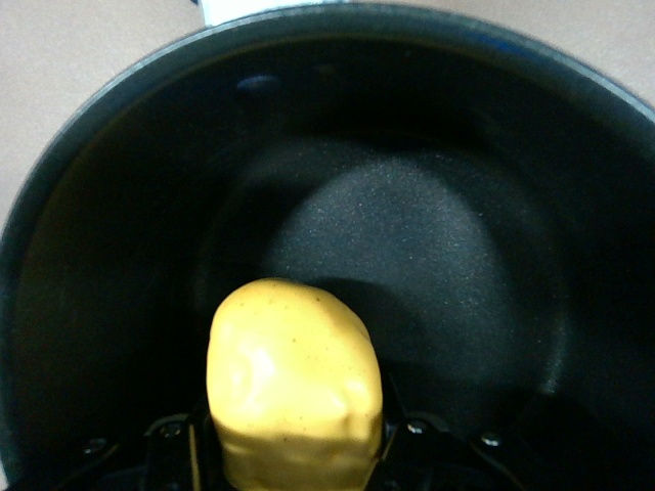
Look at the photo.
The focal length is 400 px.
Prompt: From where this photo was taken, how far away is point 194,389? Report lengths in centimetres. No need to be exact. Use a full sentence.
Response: Looking through the camera, point 194,389 is about 16 cm away.

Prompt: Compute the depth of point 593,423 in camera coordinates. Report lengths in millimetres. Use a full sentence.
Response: Point 593,423 is at a depth of 125 mm.

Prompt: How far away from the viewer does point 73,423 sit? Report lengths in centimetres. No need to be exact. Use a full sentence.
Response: The camera is separated from point 73,423 by 11 cm.

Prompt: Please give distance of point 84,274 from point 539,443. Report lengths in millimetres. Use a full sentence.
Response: distance from point 84,274 to point 539,443 is roughly 163 mm

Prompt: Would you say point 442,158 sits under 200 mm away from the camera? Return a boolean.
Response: true

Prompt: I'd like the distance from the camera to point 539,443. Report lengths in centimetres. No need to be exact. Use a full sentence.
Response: Seen from the camera, point 539,443 lies at a depth of 14 cm.

